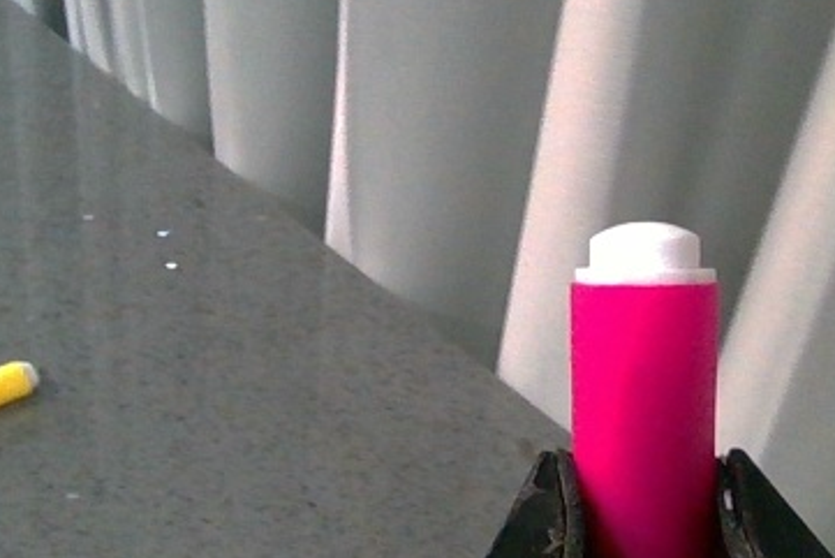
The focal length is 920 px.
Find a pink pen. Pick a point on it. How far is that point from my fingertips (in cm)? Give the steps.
Where the fingertips would meet: pixel (612, 484), depth ≈ 10.0 cm
Pink pen: pixel (644, 306), depth ≈ 8.8 cm
Forward = object depth - fingertip depth = 8.8 - 10.0 = -1.2 cm
Right of the fingertips ≈ 0.2 cm
Down from the fingertips ≈ -2.0 cm
Total distance = √(forward² + right² + down²) = √((-1.2)² + 0.2² + (-2.0)²) = 2.3 cm
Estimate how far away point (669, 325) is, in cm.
8.8
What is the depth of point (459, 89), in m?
0.461
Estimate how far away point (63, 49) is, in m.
0.746
